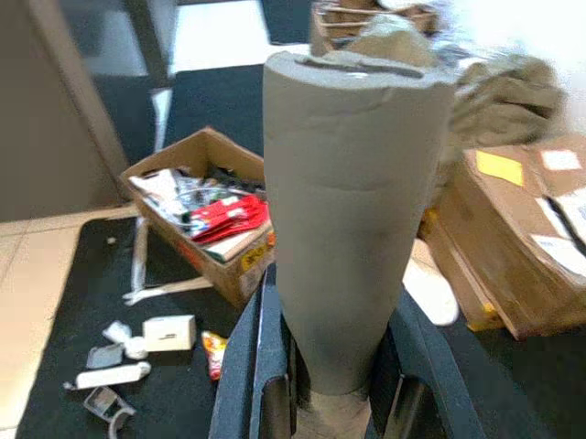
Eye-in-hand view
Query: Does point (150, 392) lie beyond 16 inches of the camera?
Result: yes
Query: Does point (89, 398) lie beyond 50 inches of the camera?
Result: no
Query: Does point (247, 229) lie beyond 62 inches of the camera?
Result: no
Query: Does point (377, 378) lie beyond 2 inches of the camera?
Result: yes
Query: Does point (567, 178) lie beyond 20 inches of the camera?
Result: yes
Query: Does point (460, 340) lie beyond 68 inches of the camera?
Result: no
